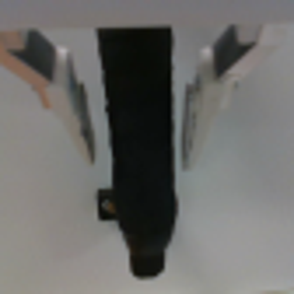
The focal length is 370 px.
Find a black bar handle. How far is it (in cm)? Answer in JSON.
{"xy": [138, 148], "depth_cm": 16.1}
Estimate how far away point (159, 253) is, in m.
0.192
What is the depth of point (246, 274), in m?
0.301
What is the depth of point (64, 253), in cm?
27.3
